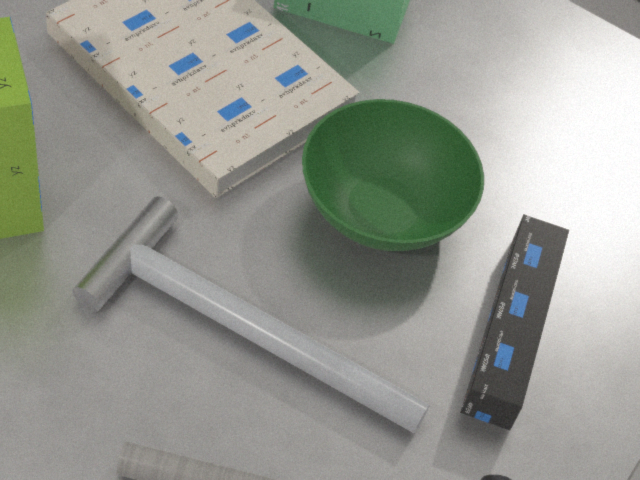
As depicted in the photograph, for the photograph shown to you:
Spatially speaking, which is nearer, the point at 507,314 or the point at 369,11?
the point at 507,314

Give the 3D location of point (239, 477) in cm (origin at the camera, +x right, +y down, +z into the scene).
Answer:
(-5.8, 17.0, 89.1)

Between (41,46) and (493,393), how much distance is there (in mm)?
529

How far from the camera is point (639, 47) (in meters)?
1.245

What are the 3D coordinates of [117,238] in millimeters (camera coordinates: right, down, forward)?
(-164, -1, 1007)

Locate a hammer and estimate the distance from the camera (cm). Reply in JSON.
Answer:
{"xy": [235, 314], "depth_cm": 97.4}

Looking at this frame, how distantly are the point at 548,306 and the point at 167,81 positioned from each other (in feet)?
1.275

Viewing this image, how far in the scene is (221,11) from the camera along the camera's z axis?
1.165m

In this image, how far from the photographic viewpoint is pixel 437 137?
1.090m

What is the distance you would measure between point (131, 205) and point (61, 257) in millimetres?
78

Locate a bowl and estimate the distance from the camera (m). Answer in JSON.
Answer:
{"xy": [392, 174], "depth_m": 1.102}

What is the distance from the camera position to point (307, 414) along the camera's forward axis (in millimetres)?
956

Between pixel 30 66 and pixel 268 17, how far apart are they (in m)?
0.224

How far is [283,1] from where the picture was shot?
1203 millimetres

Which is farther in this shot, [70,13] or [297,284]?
[70,13]

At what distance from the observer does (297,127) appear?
109.2cm

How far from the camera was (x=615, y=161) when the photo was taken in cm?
115.0

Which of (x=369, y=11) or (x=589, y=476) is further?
(x=369, y=11)

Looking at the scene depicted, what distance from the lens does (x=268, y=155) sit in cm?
108.8
